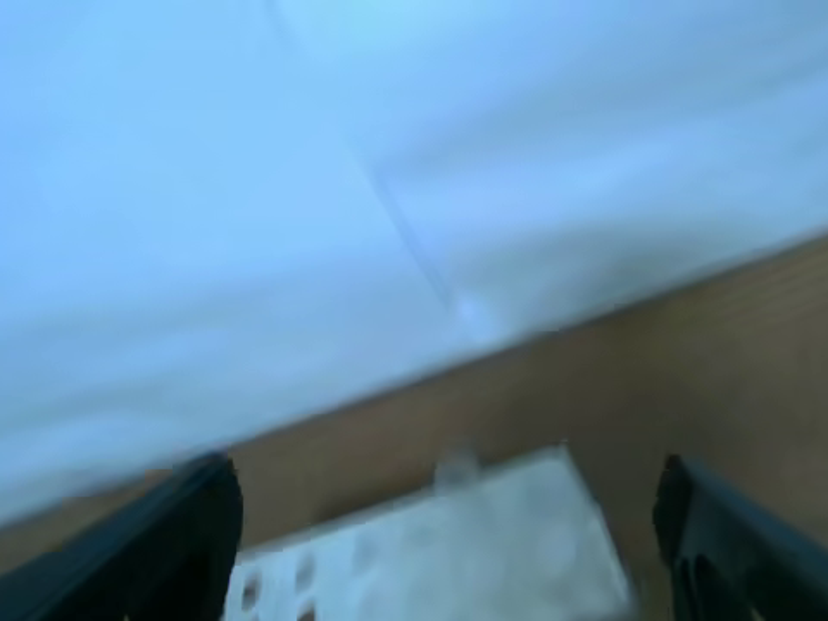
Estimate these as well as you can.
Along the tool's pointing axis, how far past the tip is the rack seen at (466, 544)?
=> 0.098 meters forward.
